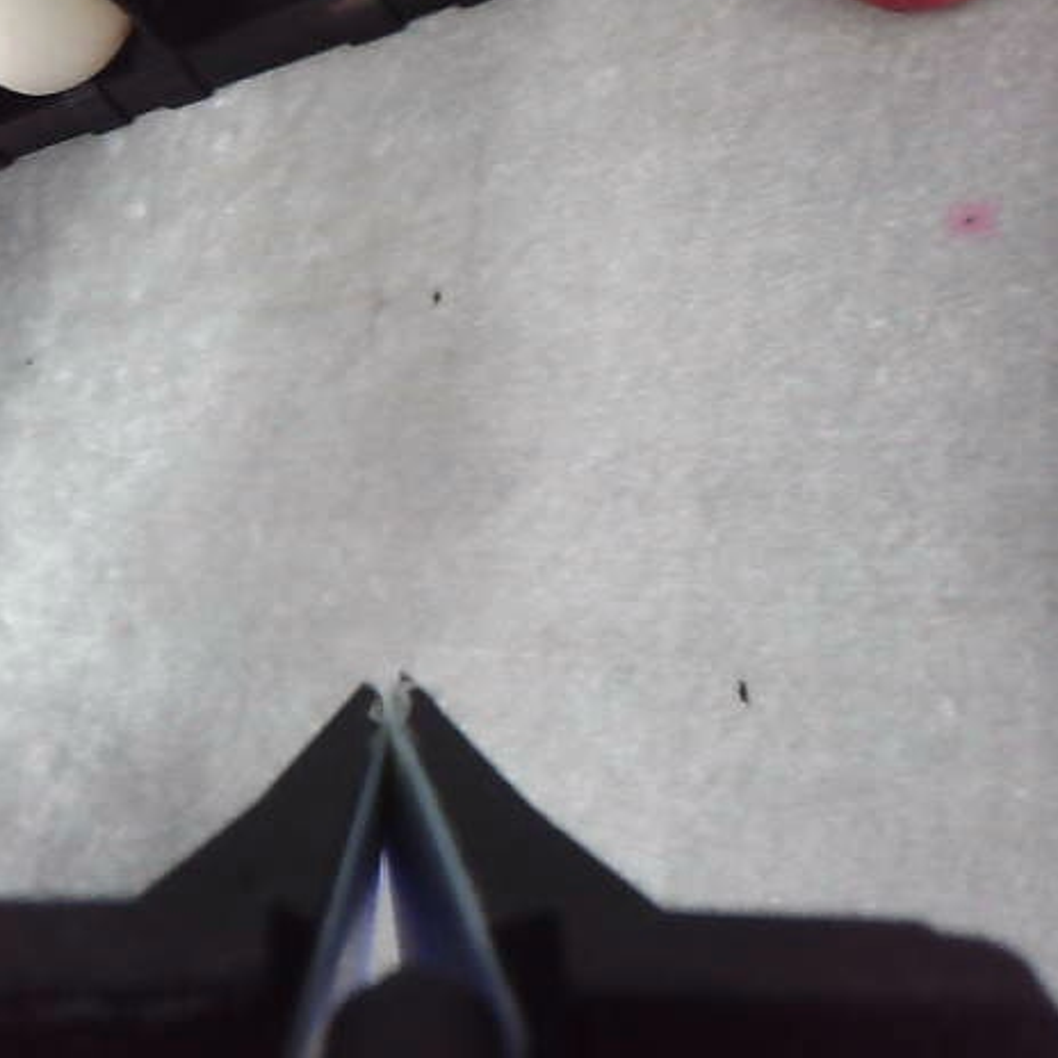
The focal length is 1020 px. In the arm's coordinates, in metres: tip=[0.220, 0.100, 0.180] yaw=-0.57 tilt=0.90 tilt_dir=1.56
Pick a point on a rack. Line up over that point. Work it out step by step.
Rack: at (224, 44)
Where the gripper would land: (773, 831)
Offset right in the image ~ -0.173 m
Offset up in the image ~ 0.305 m
Image right, in the arm's axes = (cos(yaw), sin(yaw)) = (cos(-0.57), sin(-0.57)) = (0.842, -0.540)
Image up, in the arm's axes = (-sin(yaw), cos(yaw)) = (0.540, 0.842)
Move = offset right * image right + offset up * image up = -0.173 * (0.842, -0.540) + 0.305 * (0.540, 0.842) = (0.019, 0.350) m
Target = tip + move = (0.220, 0.100) + (0.019, 0.350) = (0.239, 0.450) m
Distance to move = sqrt(0.019**2 + 0.350**2) = 0.351 m
Already lined up (within 0.02 m)? 0.351 >= 0.02, so no
